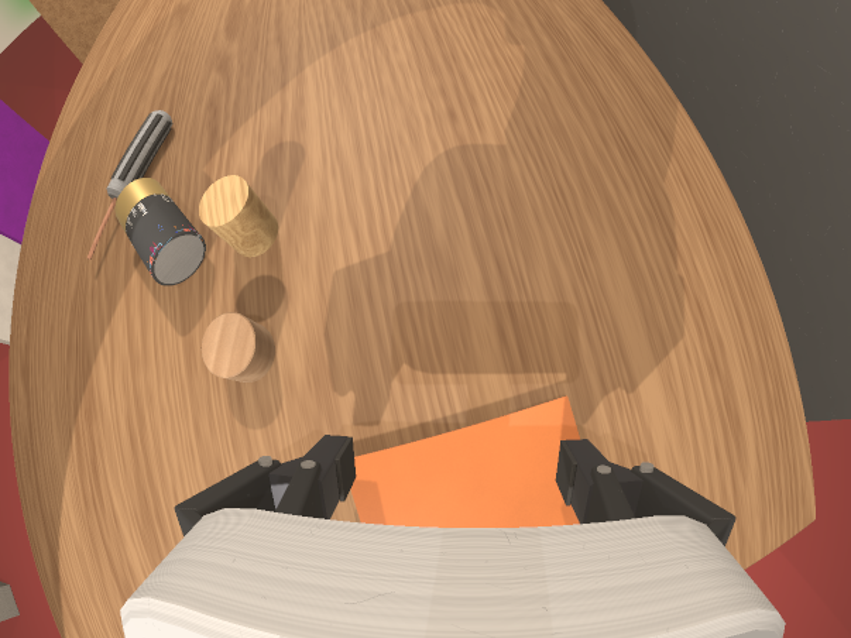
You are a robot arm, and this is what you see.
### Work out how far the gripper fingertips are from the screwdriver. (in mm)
260

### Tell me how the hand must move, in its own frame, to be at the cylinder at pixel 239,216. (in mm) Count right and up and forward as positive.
[-93, 95, 23]

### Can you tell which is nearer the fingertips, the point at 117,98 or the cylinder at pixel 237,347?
cylinder at pixel 237,347

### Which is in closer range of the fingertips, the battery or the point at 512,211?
point at 512,211

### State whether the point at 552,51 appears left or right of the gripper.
right

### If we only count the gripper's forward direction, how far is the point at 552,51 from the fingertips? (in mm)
115

